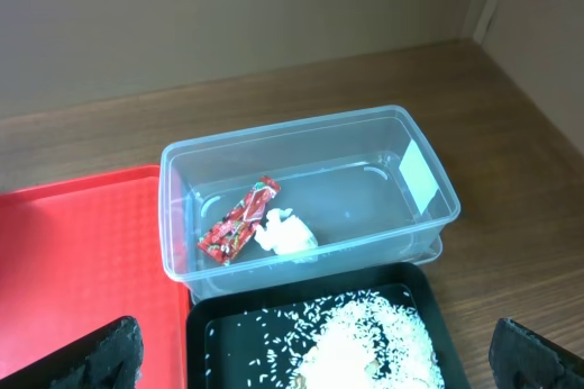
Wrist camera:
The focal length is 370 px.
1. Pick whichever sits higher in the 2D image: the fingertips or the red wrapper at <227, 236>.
the red wrapper at <227, 236>
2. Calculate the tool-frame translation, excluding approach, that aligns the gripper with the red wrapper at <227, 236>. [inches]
4.5 to the left, 6.3 down
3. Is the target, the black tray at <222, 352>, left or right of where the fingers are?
left
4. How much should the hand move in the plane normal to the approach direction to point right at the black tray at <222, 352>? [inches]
4.1 to the left, 9.7 down
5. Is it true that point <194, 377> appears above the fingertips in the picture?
no
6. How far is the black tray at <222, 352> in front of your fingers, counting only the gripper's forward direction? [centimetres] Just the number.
22.2
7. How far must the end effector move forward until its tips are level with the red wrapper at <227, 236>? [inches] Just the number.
12.9
